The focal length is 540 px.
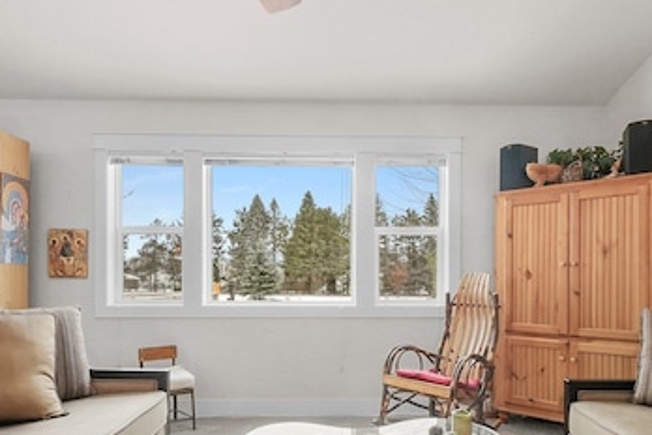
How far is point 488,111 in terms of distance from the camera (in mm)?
4497

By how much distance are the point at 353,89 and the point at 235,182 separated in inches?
48.0

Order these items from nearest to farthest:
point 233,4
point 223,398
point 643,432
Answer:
point 643,432 → point 233,4 → point 223,398

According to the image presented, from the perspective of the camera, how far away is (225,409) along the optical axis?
4.17 metres

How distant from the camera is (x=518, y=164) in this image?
4.18 m

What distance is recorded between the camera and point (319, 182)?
4.54m

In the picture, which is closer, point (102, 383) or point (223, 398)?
point (102, 383)

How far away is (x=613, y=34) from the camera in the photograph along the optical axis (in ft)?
12.0

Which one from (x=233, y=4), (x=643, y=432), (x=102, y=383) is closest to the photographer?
(x=643, y=432)

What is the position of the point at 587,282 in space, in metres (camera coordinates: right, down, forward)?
(1.80, 0.46, 3.65)

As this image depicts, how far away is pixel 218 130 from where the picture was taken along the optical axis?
14.6 feet

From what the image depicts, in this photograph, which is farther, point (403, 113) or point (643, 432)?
point (403, 113)

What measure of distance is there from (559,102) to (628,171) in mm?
1073

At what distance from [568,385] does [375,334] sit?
71.7 inches

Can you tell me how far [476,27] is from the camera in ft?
11.7

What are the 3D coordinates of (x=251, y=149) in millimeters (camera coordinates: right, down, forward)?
(-593, -528, 4438)

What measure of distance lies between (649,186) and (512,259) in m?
1.03

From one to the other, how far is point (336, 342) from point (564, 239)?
1.89 meters

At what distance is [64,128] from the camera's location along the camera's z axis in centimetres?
442

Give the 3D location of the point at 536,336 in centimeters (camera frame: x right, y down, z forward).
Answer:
(155, 88, 384)

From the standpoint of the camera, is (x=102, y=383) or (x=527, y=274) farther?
(x=527, y=274)

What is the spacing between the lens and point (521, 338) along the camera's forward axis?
12.8ft

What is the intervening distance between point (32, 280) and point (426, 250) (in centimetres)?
319
